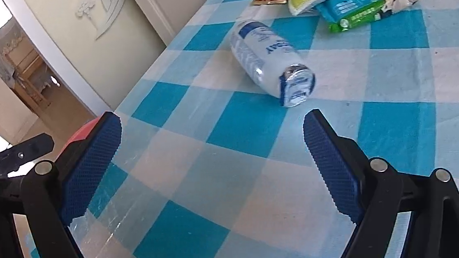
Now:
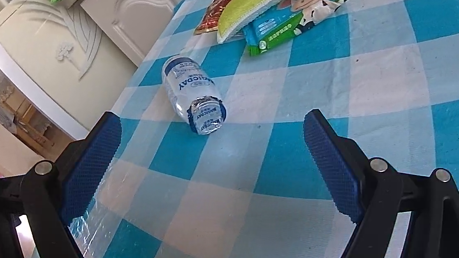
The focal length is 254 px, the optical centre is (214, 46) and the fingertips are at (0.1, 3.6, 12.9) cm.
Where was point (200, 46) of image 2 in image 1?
[261, 17]
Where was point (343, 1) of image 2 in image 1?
out of view
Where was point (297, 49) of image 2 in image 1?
[377, 34]
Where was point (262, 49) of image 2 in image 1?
[344, 28]
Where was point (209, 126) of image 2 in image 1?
[296, 98]
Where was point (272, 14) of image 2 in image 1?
out of view
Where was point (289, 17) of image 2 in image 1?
[370, 1]
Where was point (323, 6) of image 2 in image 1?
out of view
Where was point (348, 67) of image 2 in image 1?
[429, 58]
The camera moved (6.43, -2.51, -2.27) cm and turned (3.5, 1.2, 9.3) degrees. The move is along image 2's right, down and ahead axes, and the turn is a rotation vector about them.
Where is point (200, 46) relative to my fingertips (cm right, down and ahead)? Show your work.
In image 1: (261, 17)
Lens distortion: small
With the camera's turn undone = (261, 17) rotated by (-3.5, -1.2, -9.3) degrees = (251, 26)
Parallax in x = 251 - 200 = 51 px
Pixels from centre = 251 - 214 = 37 px
Depth = (focal length × move right - pixels from centre × move ahead) / parallax = (254 × 6.43 - 37 × (-2.27)) / 51 = (1633.22 - (-83.99)) / 51 = 1717.21 / 51 = 33.7 cm
Right of the camera = (x - centre x) × depth / focal length = (200 - 214) × 33.7 / 254 = -1.9 cm
Down from the camera = (y - centre y) × depth / focal length = (46 - 46) × 33.7 / 254 = 0.0 cm
From the fingertips = (right, down, depth) - fingertips = (-1.9, 0.0, 33.7) - (0.1, 3.6, 12.9) = (-2.0, -3.6, 20.8) cm
Between the fingers? no
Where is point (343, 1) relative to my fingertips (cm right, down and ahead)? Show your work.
In image 1: out of view, so can't triangulate
Estimated depth ≈ 20.6 cm
Right of the camera ≈ 11.6 cm
Down from the camera ≈ -4.0 cm
From the fingertips = (right, down, depth) - fingertips = (11.6, -4.0, 20.6) - (0.1, 3.6, 12.9) = (11.5, -7.6, 7.7) cm
Between the fingers? no
